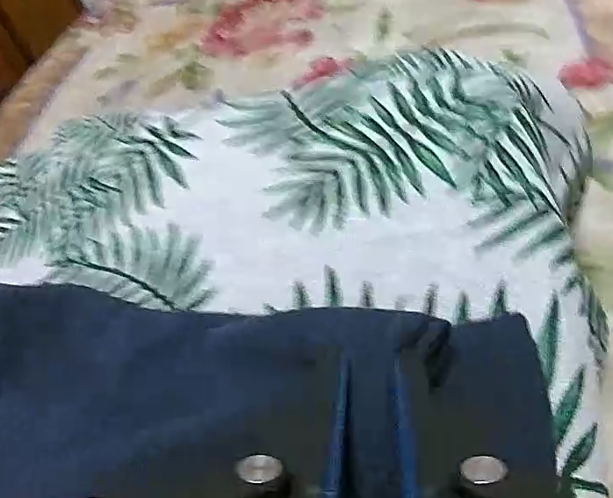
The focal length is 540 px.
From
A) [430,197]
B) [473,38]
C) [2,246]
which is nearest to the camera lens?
[430,197]

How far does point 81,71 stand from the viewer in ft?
3.14

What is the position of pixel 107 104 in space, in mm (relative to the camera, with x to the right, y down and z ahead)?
(-338, -236, 856)

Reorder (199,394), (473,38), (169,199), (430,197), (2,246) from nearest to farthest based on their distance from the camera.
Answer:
(199,394), (430,197), (169,199), (2,246), (473,38)

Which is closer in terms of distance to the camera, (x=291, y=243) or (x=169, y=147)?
(x=291, y=243)

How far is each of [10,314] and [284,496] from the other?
0.409 feet

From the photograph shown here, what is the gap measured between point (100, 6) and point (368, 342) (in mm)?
1310

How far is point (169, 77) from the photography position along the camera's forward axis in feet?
2.77

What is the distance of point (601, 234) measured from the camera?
0.41 meters

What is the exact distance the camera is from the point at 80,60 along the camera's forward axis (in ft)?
3.26

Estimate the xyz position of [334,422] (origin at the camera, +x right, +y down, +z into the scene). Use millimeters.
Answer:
(4, 28, 86)

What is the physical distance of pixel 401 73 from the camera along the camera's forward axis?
181 mm

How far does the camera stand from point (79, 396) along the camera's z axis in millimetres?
133

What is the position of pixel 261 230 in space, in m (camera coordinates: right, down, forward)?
(-0.013, -0.005, 0.161)

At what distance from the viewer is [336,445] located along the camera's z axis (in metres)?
0.08

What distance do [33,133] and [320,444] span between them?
0.91 meters

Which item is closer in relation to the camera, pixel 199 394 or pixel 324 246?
pixel 199 394

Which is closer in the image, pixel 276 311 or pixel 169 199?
pixel 276 311

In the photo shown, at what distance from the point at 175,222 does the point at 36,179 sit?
10.8 cm

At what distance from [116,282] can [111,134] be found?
8.9 centimetres

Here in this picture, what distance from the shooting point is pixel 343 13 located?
807 millimetres

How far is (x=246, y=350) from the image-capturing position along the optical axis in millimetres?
125

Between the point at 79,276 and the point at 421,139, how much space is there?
0.405 ft
